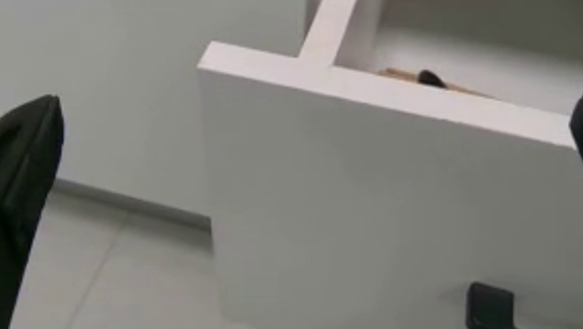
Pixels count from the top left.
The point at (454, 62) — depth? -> The depth is 513mm.
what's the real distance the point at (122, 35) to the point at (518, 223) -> ~382mm
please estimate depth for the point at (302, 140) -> About 265mm.
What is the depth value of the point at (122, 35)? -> Around 546mm.
